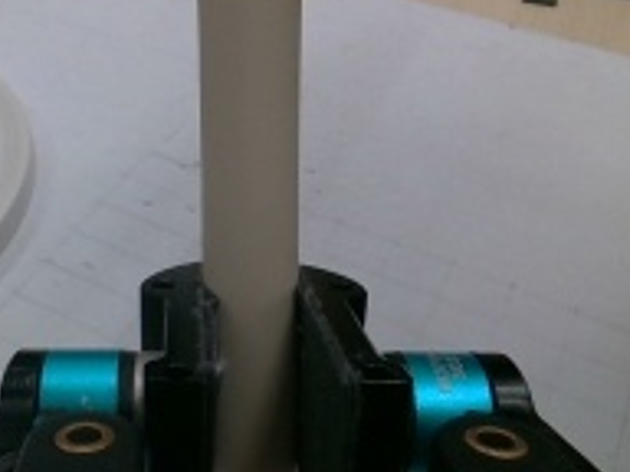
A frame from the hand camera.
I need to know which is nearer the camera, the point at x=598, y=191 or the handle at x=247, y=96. The handle at x=247, y=96.
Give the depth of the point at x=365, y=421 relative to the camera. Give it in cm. Approximately 7.6 centimetres.
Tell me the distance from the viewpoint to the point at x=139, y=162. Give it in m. Approximately 0.322 metres.
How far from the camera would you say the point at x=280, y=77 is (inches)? Approximately 3.7 inches.
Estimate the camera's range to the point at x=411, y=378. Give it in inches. Approximately 3.1 inches.
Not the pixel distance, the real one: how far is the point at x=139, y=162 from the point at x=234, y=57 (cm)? Approximately 23.9 centimetres.
